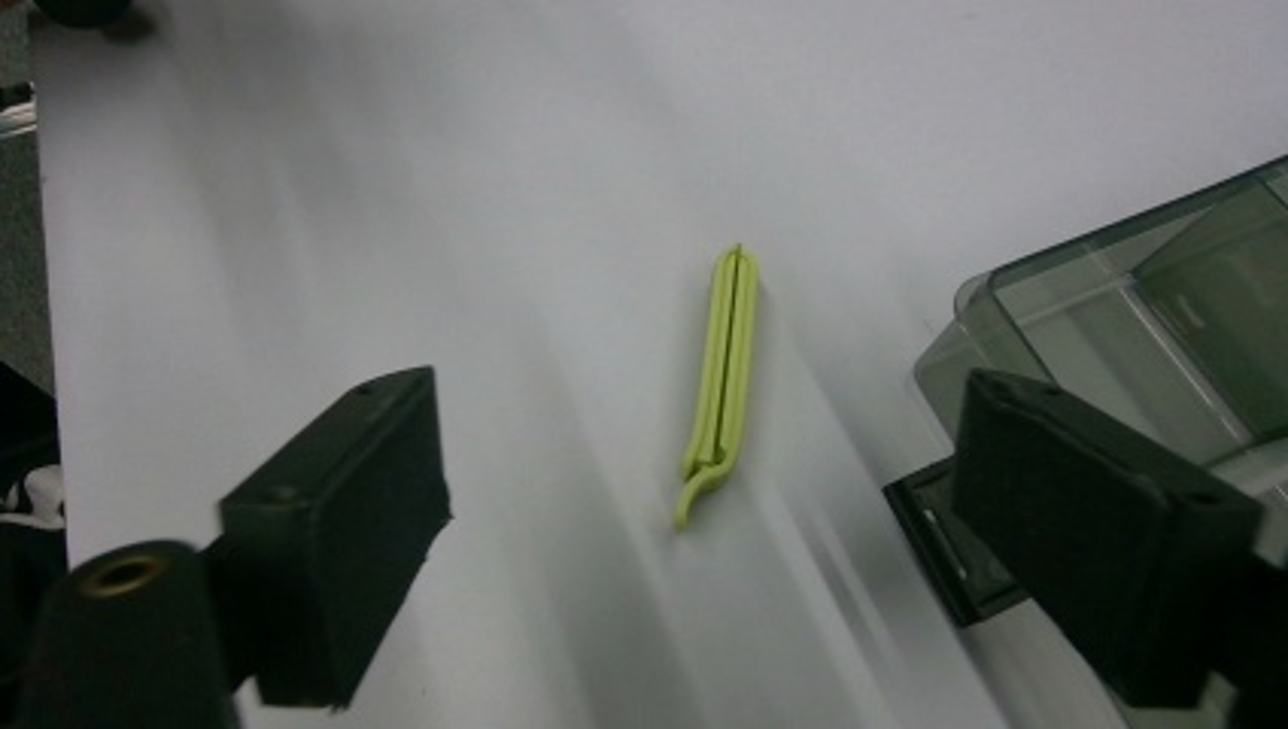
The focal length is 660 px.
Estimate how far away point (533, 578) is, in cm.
13.8
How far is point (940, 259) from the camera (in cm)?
16.7
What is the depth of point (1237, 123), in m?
0.184
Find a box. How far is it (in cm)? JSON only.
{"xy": [1155, 320], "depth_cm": 15.8}
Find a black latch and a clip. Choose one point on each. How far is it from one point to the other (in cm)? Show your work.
Black latch: pixel (952, 539), depth ≈ 11.7 cm
Clip: pixel (721, 378), depth ≈ 14.2 cm
Gap across the image ≈ 4.7 cm
Depth gap = 14.2 − 11.7 = 2.5 cm
Distance = √(gap across the image² + depth gap²) = √(4.7² + 2.5²) = 5.3 cm
